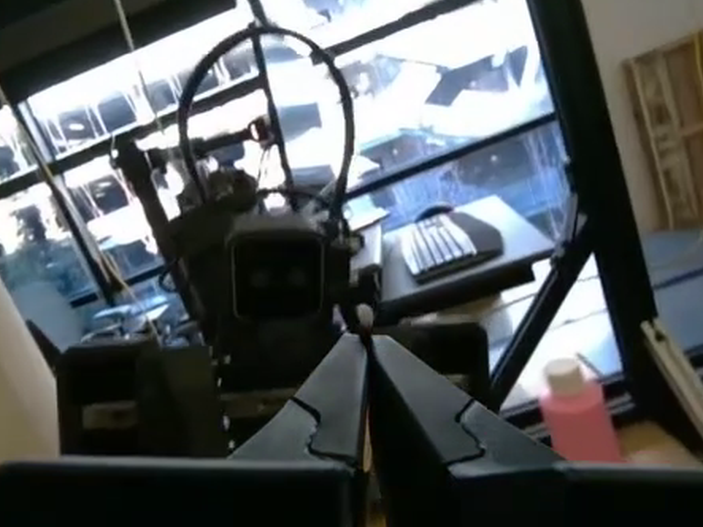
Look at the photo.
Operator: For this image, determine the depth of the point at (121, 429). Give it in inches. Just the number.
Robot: 8.1
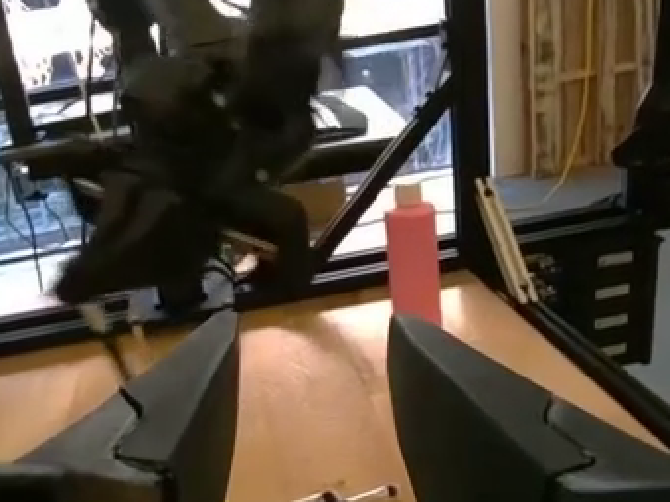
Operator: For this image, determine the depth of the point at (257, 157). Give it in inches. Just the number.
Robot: 14.9
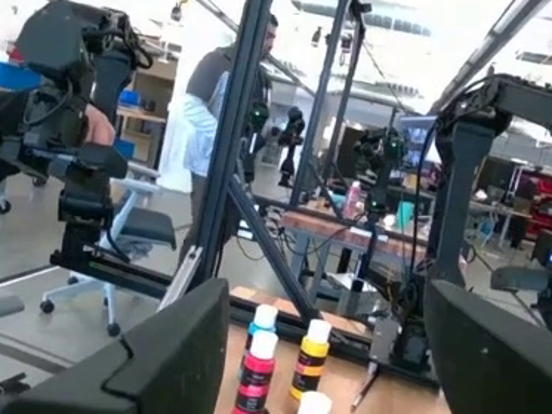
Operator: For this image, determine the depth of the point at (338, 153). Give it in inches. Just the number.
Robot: 104.9
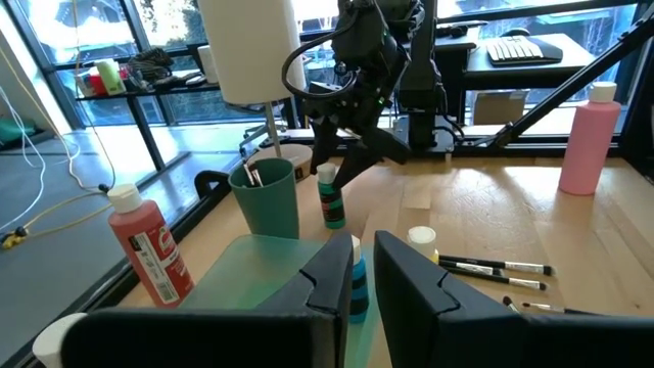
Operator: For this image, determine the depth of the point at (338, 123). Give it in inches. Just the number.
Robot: 17.3
